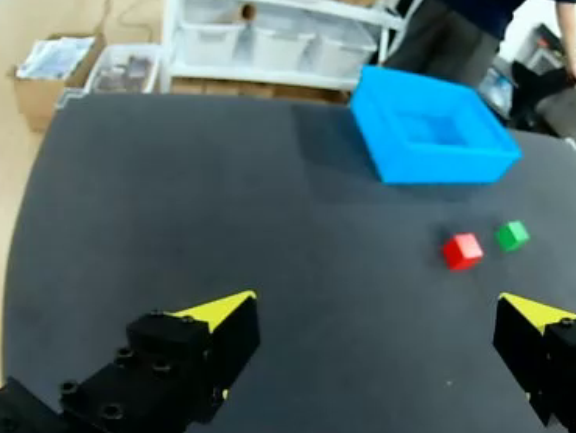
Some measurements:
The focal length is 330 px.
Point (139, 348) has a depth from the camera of 8 cm.
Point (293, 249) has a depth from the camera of 31 cm.
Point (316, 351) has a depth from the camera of 26 cm.
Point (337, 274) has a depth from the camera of 30 cm.
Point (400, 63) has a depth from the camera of 114 cm.
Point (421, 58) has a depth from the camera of 108 cm.
